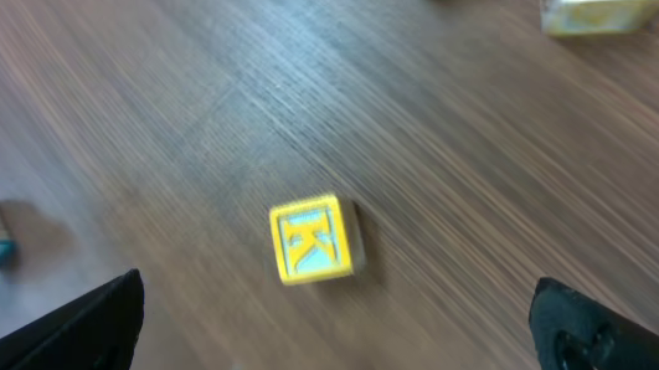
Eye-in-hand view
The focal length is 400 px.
Question for the scene: gripper goes 120 mm ahead in its facing direction — is the cube at column 312, row 224 still beyond it? Reply YES or NO.
Answer: NO
Is the closest approach of the TCP's axis to the cube at column 312, row 224 within 40 mm? Reply YES or NO.
Answer: YES
